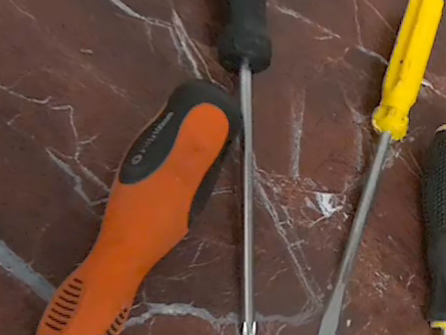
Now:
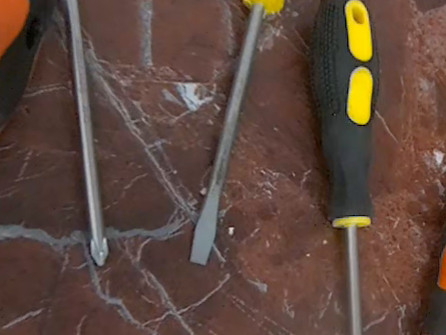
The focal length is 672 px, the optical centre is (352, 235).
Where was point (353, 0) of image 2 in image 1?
out of view
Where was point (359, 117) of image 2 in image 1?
out of view
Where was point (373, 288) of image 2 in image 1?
out of view
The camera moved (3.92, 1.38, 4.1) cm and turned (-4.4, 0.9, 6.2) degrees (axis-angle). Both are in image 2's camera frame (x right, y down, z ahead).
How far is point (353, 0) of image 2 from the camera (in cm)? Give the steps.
Same point in image 1: out of view, so can't triangulate
Estimated depth ≈ 25.0 cm
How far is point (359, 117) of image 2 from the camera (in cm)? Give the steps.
Same point in image 1: out of view, so can't triangulate
Estimated depth ≈ 24.7 cm
